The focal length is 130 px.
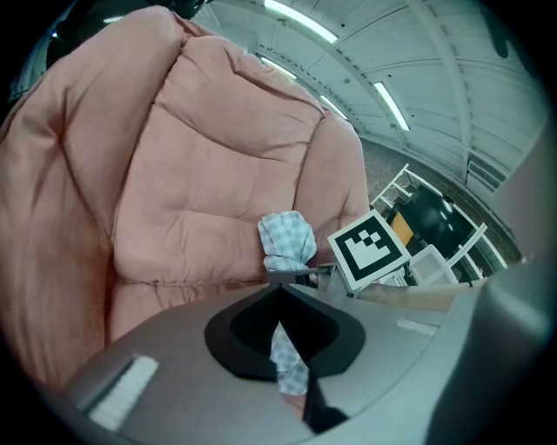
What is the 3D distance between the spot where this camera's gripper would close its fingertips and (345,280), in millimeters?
62

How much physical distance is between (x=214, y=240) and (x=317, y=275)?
0.672 feet

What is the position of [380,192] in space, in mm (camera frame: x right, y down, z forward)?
(2954, -829, 3232)

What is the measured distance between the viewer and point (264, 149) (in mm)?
268

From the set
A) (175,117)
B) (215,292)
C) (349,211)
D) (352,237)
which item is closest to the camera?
(352,237)

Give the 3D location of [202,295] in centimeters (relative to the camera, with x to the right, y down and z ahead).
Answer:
(-16.3, 15.9, 23.5)

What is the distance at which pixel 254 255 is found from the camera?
29.1cm

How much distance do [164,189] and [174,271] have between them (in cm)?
15.3

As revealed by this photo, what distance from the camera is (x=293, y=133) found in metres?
0.276

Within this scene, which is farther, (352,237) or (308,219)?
(308,219)

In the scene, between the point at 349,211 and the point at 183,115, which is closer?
the point at 183,115

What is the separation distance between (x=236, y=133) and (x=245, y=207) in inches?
6.07

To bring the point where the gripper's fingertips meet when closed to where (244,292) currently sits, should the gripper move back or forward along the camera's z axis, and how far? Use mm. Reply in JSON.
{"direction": "back", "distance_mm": 19}

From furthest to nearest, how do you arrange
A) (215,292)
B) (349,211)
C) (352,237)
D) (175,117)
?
(349,211) > (215,292) > (175,117) > (352,237)

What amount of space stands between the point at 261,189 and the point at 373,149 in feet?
17.324

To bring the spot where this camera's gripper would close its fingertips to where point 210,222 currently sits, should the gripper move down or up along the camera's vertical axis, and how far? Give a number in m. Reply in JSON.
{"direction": "up", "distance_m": 0.051}

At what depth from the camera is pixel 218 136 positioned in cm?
21.7

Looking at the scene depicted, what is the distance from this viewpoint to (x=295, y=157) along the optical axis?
308 millimetres

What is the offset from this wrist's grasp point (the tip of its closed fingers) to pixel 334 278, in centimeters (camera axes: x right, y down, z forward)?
(5.1, 0.8, 1.8)

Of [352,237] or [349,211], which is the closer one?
[352,237]

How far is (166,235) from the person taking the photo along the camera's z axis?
0.620 feet

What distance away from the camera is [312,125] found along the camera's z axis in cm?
29.6

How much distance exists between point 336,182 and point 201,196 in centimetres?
30.1

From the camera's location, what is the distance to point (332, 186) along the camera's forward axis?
30.2 cm

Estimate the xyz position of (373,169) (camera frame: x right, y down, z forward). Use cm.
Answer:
(302.7, -163.7, 352.8)

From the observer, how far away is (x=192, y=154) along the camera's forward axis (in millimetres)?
198

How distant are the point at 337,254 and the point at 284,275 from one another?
83 mm
